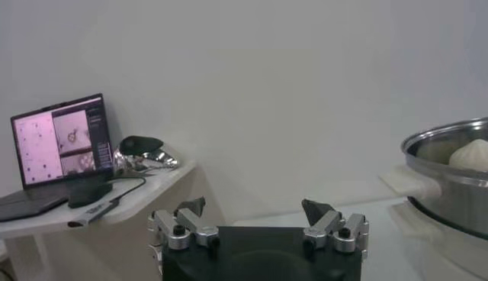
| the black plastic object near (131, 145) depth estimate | 27.5 inches |
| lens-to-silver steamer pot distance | 10.6 inches |
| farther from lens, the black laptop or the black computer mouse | the black laptop |
